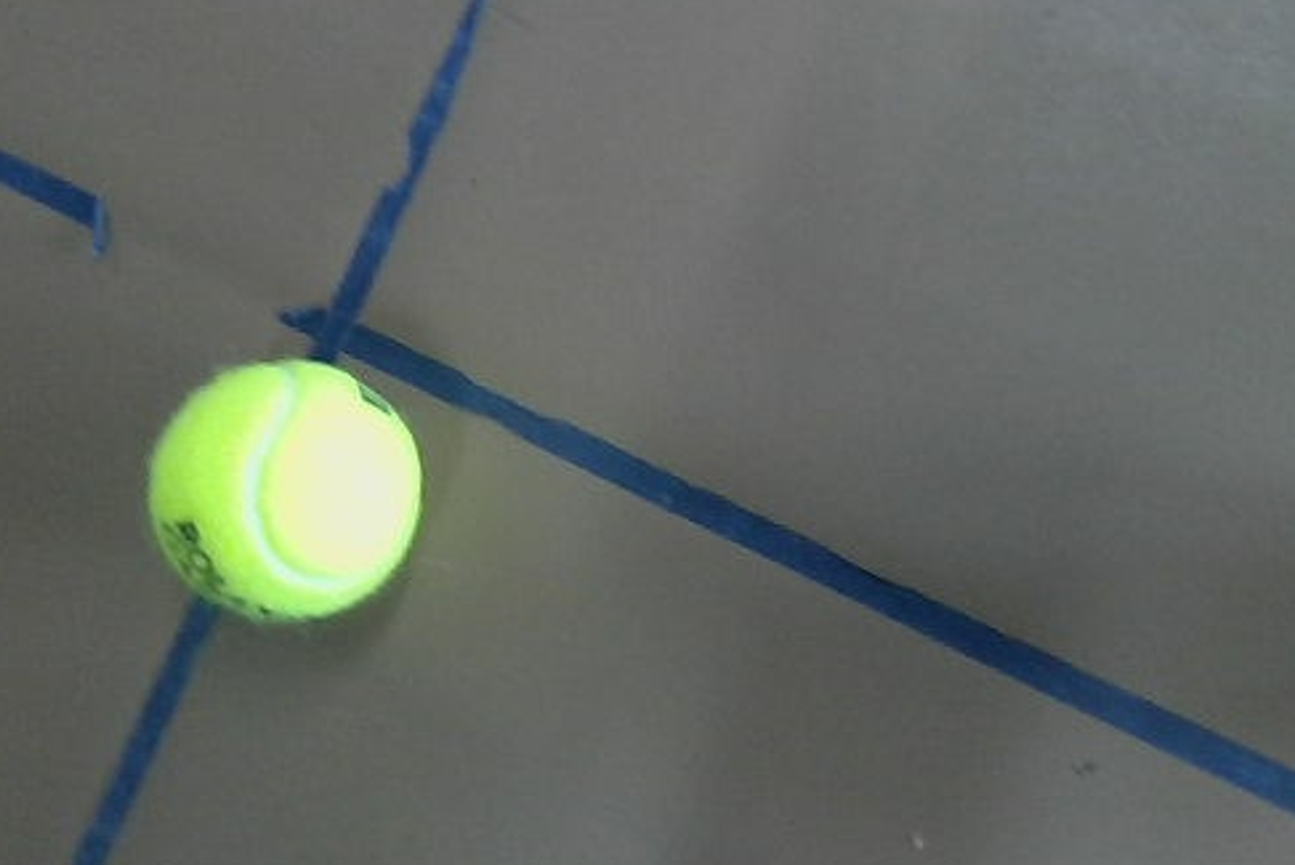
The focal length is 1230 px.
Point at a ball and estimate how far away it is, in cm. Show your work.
Pixel: (285, 467)
Endpoints: (150, 489), (418, 489)
Span in pixels = 418 - 150 = 268 px
Physical span ≈ 6.6 cm
Distance = focal length · physical span / span in pixels = 1230 · 6.6 / 268 = 30.3 cm
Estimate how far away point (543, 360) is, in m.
0.360
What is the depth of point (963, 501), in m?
0.335
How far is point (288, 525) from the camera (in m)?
0.304
